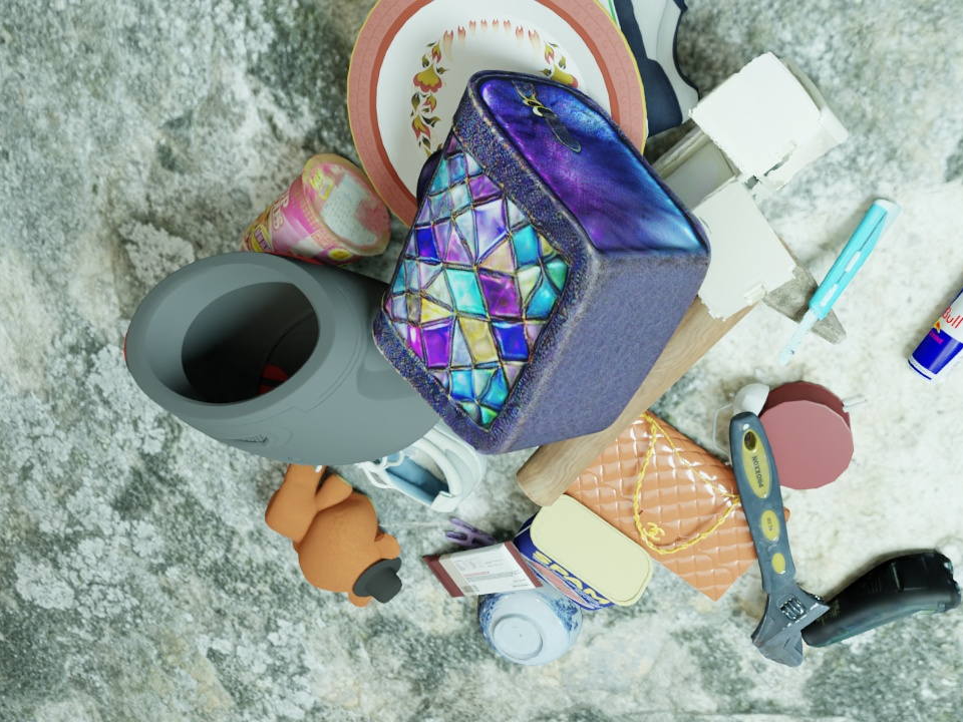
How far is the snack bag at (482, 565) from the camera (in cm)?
91.3
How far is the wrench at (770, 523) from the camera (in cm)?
79.5
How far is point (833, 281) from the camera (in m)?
0.70
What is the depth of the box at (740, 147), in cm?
62.5
